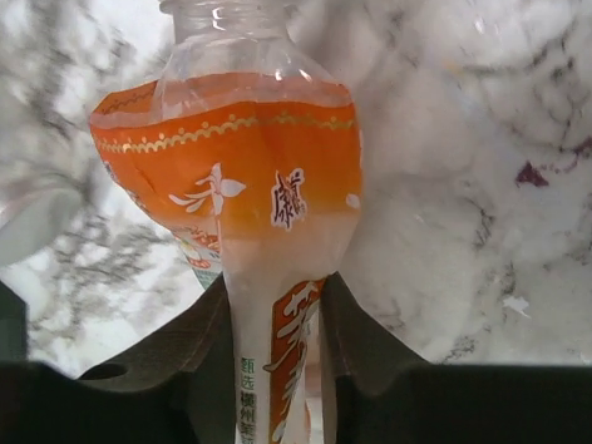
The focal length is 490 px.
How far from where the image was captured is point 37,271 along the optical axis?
0.330 meters

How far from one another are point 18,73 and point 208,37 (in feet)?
0.602

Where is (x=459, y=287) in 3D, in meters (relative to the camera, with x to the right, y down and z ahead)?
(0.058, 0.023, 0.174)

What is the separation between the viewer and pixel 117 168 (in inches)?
4.62

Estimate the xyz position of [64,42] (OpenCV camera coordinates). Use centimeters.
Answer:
(-10.7, -8.3, 22.7)

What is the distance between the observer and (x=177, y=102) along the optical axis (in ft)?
0.358

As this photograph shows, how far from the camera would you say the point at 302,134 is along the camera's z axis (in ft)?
0.367

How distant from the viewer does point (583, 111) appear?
0.434ft

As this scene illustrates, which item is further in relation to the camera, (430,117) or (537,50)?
(430,117)

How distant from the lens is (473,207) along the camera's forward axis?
0.159 metres

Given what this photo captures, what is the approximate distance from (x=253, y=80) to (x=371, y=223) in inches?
3.39

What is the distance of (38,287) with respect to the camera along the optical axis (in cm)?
33.8

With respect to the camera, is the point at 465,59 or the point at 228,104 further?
the point at 465,59

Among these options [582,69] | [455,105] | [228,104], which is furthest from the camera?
[455,105]

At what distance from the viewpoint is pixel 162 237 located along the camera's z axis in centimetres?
24.7

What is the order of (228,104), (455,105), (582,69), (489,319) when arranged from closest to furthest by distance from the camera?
(228,104) < (582,69) < (455,105) < (489,319)

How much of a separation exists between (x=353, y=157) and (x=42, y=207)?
170 millimetres

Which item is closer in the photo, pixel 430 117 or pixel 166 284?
pixel 430 117

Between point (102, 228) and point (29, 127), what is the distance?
68 millimetres

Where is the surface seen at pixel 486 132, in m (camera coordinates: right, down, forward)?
(0.058, -0.027, 0.148)

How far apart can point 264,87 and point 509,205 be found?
89mm

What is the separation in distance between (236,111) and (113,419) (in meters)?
0.072

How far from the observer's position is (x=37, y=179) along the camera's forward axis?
0.223 meters
